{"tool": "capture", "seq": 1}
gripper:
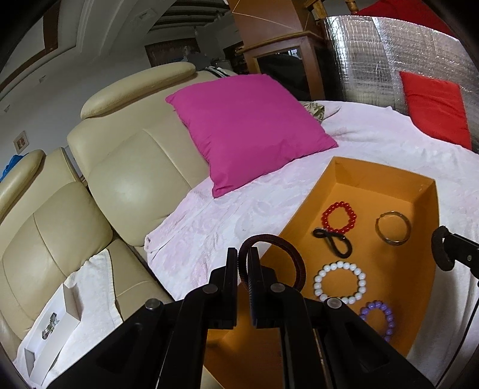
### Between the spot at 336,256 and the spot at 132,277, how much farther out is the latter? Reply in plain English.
The additional distance from the camera to the spot at 132,277, beyond the spot at 336,256, is 12.4 cm.

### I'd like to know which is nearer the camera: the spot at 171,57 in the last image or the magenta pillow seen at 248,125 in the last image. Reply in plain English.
Weighing the spot at 171,57 in the last image against the magenta pillow seen at 248,125 in the last image for camera distance, the nearer is the magenta pillow seen at 248,125 in the last image.

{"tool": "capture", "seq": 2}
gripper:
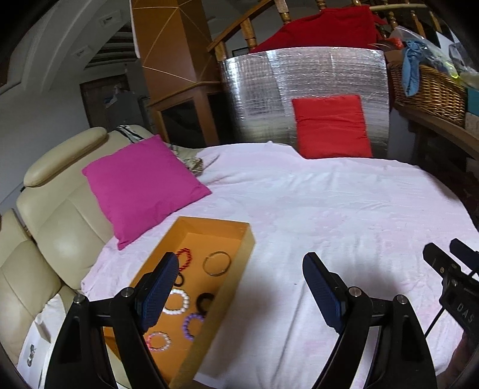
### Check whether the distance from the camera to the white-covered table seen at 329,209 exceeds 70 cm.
no

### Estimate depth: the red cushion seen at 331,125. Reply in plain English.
The camera is separated from the red cushion seen at 331,125 by 79.7 cm.

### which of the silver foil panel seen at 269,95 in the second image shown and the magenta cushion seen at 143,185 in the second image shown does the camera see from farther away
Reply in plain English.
Of the silver foil panel seen at 269,95 in the second image shown and the magenta cushion seen at 143,185 in the second image shown, the camera is farther from the silver foil panel.

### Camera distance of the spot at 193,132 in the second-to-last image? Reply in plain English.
The spot at 193,132 in the second-to-last image is at a depth of 43.8 cm.

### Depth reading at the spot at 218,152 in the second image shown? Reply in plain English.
From where the picture was taken, the spot at 218,152 in the second image shown is about 80.8 cm away.

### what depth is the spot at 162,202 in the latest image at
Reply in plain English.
From where the picture was taken, the spot at 162,202 in the latest image is about 57.6 cm away.

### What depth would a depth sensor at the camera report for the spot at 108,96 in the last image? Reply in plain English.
The camera is separated from the spot at 108,96 in the last image by 300.5 cm.

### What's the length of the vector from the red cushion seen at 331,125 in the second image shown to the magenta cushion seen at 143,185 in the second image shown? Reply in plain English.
Measured in 3D, the distance from the red cushion seen at 331,125 in the second image shown to the magenta cushion seen at 143,185 in the second image shown is 89.6 cm.

